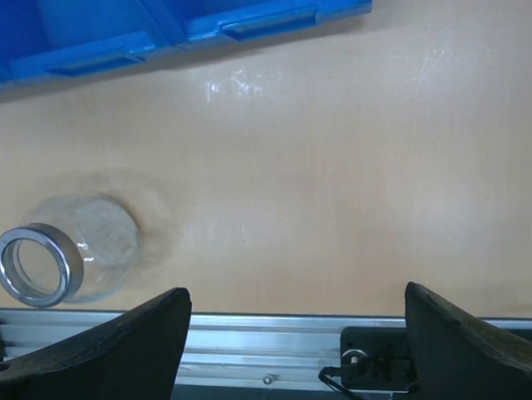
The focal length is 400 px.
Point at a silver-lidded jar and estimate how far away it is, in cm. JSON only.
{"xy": [72, 251], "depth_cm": 31.3}
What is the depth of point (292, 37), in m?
0.338
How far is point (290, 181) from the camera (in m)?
0.372
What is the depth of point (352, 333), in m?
0.415
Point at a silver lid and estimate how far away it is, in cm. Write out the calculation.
Pixel: (8, 268)
Edge pixels: (23, 226), (54, 304)
Size in pixels = sqrt((54 - 23)**2 + (304 - 226)**2) = 84 px
Physical size ~ 6.6 cm
Depth = focal length * physical size / size in pixels = 400 * 6.6 / 84 = 31.4 cm
